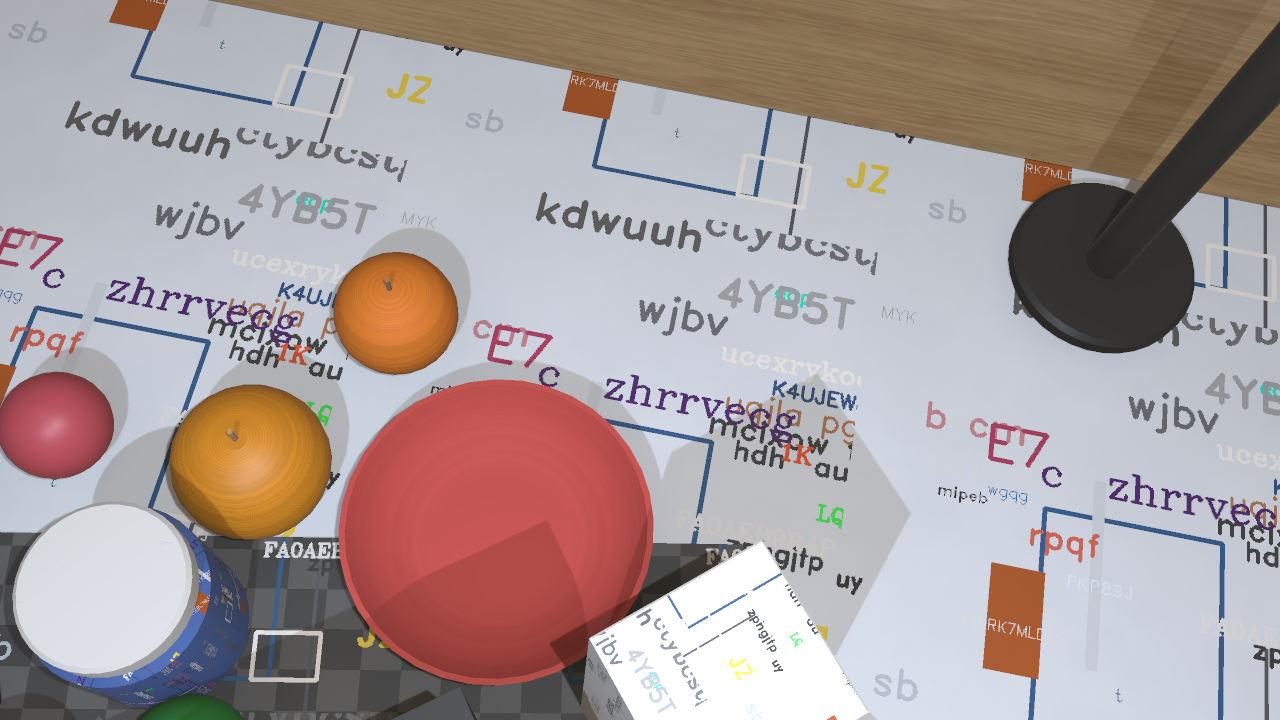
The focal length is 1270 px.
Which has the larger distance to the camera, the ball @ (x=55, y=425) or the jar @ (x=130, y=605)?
ball
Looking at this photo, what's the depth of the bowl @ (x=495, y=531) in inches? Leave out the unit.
25.5
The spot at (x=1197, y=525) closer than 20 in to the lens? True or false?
false
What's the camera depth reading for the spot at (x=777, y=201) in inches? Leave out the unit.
29.0
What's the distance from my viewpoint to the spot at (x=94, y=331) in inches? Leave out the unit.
26.8
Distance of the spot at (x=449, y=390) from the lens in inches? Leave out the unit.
25.4
